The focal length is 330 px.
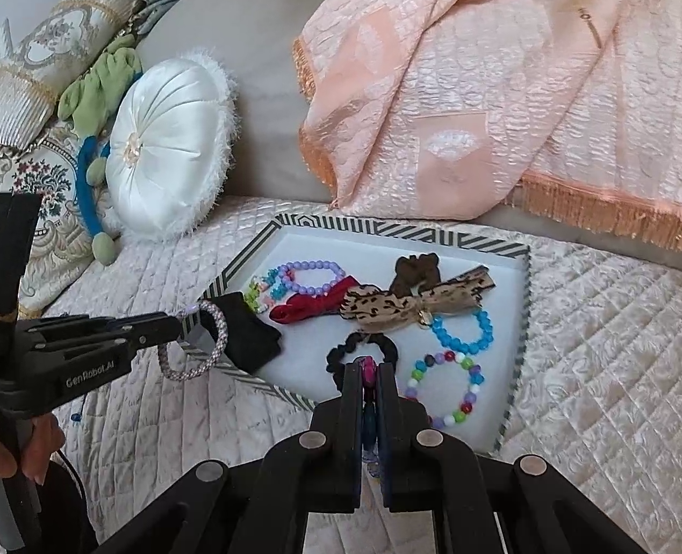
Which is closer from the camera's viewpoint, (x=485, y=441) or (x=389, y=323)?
(x=485, y=441)

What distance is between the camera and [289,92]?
487mm

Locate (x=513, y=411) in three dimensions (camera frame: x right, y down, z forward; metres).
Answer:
(0.139, 0.109, 0.227)

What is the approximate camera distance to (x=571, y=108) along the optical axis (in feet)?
0.848

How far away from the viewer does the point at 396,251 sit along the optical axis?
39.7cm

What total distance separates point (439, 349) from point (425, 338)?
0.058 ft

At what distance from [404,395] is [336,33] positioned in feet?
1.604

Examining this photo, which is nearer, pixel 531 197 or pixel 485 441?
pixel 485 441

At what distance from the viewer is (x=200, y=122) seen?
0.480m

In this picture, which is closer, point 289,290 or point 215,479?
point 215,479

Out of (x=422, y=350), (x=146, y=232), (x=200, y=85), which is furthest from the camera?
(x=146, y=232)

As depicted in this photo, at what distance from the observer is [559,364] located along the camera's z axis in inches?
9.63

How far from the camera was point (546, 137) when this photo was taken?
287 millimetres

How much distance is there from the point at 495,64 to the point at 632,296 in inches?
12.19

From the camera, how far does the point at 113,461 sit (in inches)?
9.78

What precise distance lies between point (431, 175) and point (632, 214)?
0.258m

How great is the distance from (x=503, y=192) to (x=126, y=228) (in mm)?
698

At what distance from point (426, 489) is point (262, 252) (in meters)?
0.406

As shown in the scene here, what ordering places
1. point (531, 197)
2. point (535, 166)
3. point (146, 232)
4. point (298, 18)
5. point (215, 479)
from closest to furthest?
point (215, 479)
point (535, 166)
point (531, 197)
point (298, 18)
point (146, 232)

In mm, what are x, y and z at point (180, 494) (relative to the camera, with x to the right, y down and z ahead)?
(-36, 47, 55)

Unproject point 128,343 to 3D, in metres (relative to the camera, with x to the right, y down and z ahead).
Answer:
(-0.123, 0.037, 0.161)

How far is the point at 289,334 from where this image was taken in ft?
1.103

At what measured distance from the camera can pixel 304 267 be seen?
1.331ft
